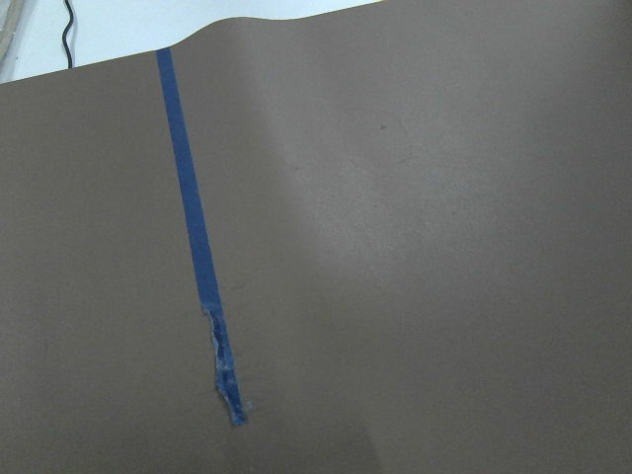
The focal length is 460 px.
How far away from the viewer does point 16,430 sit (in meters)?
0.20

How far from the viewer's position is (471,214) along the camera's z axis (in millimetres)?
250

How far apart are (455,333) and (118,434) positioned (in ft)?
0.52

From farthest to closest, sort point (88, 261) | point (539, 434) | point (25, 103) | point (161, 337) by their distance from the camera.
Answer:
point (25, 103)
point (88, 261)
point (161, 337)
point (539, 434)

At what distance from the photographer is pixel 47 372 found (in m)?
0.22

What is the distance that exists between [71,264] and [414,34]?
0.27 meters

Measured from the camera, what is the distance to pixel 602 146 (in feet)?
0.88

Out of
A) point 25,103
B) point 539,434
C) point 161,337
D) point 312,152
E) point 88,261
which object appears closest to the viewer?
point 539,434

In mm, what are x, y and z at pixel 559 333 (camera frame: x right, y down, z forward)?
(114, 44, 216)

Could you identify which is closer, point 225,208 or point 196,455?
point 196,455

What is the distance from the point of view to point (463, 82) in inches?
11.76

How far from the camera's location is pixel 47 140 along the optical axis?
287mm

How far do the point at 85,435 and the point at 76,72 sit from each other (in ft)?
0.79

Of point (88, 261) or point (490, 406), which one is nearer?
point (490, 406)

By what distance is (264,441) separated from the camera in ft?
0.65

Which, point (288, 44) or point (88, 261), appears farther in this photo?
point (288, 44)

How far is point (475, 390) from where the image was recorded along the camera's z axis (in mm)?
205

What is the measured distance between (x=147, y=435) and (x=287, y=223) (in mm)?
122

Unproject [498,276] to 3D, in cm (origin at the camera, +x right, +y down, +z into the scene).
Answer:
(9.1, 1.8, 23.1)

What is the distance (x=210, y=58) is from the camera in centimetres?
31.5

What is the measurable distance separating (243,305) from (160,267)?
50mm

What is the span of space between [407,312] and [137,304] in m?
0.13

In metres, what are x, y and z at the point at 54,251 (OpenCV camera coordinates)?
(-0.141, 0.006, 0.248)
